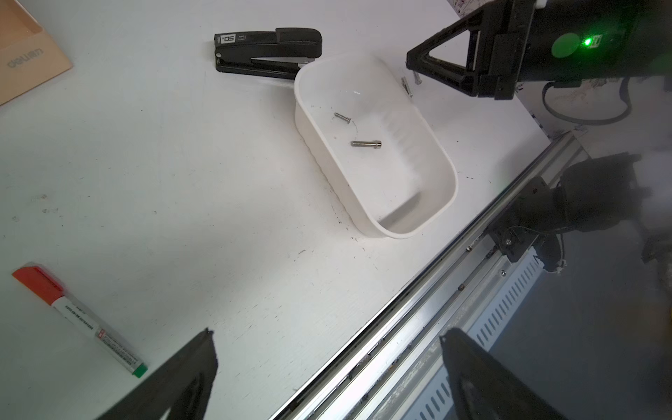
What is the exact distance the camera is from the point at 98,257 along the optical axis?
23.8cm

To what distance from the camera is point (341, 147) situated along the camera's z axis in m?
0.357

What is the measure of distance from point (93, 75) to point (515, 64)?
0.451 meters

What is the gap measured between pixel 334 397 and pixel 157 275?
0.231 meters

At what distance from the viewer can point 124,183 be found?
261 mm

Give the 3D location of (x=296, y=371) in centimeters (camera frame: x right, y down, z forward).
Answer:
(-4.0, 17.3, 26.4)

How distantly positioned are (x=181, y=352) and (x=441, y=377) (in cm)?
34.4

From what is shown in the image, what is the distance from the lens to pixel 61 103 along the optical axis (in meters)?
0.263

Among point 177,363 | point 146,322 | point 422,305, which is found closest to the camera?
point 177,363

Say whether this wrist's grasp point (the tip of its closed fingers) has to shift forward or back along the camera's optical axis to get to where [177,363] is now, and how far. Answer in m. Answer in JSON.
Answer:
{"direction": "back", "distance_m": 0.021}

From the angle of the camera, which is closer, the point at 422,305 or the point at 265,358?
the point at 265,358

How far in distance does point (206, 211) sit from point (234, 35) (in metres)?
0.224

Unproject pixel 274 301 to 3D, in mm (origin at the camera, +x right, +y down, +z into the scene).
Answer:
(-68, 104, 275)

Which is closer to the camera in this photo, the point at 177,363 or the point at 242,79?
the point at 177,363

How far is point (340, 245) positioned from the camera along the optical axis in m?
0.318

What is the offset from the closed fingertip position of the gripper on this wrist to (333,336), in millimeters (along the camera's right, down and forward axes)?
(1, 96, 190)

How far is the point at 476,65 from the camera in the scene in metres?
0.224

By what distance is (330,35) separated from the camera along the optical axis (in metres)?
0.416

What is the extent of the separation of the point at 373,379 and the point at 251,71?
418 millimetres

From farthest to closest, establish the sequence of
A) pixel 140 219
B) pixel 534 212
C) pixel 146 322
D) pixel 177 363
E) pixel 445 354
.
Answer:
pixel 534 212, pixel 140 219, pixel 146 322, pixel 445 354, pixel 177 363

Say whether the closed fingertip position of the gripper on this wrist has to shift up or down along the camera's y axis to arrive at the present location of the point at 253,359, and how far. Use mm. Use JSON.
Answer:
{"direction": "down", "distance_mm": 104}

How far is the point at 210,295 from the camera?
25.8 cm

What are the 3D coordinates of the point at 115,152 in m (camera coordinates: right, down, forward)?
(-0.247, -0.058, 0.267)

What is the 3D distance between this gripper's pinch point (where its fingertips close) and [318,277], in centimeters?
20.6

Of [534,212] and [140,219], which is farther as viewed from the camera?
[534,212]

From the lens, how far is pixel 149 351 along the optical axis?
230 mm

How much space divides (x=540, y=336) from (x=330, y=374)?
1.155 ft
